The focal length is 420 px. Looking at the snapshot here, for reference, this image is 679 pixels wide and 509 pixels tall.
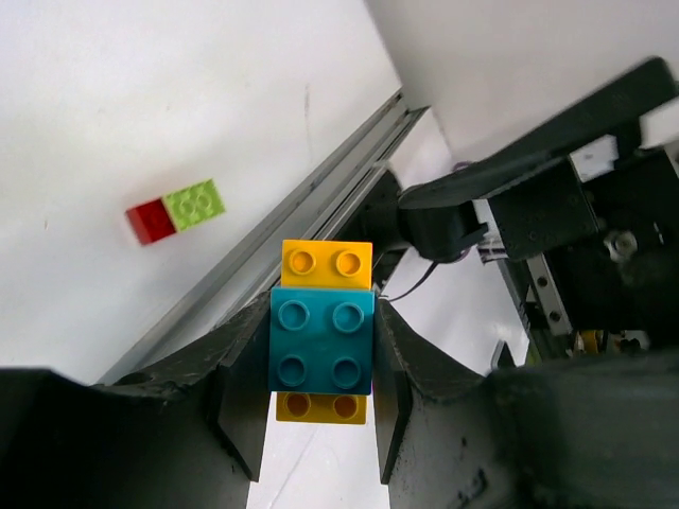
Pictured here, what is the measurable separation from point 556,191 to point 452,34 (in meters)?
0.517

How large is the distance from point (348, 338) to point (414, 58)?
2.191 feet

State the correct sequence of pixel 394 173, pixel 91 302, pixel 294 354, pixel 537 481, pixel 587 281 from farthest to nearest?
1. pixel 394 173
2. pixel 91 302
3. pixel 587 281
4. pixel 294 354
5. pixel 537 481

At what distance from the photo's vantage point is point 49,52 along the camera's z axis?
30.6 centimetres

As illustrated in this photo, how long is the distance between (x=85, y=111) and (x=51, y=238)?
0.337 ft

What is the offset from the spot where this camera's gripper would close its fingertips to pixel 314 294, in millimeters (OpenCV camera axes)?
(-2, -5, -18)

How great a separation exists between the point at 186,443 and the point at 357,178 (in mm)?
540

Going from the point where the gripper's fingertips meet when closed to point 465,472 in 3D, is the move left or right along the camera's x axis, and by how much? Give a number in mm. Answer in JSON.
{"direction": "right", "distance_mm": 21}

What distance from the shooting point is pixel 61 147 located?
0.305 m

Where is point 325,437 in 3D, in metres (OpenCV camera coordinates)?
(-0.016, 0.204, 0.473)

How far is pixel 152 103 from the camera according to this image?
1.183 feet

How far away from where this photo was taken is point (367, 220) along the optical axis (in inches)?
21.06

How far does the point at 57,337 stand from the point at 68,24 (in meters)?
0.238

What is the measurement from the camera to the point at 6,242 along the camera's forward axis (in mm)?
276

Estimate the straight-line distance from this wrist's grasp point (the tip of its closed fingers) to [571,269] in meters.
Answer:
0.158

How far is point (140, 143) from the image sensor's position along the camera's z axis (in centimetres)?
35.0

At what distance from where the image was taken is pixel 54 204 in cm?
29.8

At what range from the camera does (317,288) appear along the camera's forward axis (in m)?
0.144

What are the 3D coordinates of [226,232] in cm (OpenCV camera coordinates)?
(-10.9, -2.5, 40.4)

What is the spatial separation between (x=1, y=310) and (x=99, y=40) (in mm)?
221

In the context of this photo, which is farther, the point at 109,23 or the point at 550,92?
the point at 550,92

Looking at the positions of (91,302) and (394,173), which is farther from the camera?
(394,173)

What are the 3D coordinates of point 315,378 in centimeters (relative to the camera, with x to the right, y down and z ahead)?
(-0.7, 3.7, 12.9)

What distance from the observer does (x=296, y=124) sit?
19.26 inches

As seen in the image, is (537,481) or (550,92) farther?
(550,92)

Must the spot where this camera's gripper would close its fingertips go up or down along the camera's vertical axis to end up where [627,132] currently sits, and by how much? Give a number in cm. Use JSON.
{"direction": "up", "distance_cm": 7.7}

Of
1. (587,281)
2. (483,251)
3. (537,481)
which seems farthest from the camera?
(483,251)
